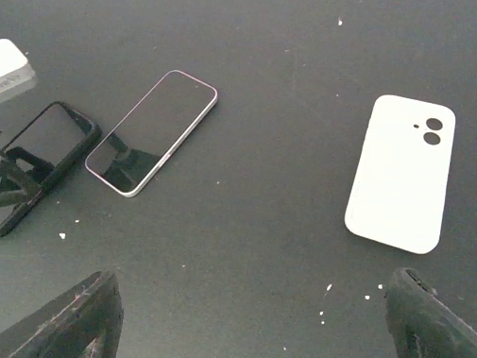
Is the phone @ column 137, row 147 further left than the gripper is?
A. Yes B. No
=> A. Yes
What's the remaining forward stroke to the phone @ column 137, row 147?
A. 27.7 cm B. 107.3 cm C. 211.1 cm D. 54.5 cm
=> A. 27.7 cm
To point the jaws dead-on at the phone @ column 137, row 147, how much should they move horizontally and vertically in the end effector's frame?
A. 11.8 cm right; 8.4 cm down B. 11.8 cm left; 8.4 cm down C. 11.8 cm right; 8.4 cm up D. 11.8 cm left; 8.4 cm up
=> B. 11.8 cm left; 8.4 cm down
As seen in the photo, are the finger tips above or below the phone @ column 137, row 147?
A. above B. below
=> B. below
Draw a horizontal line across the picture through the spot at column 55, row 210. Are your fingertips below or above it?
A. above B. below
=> B. below
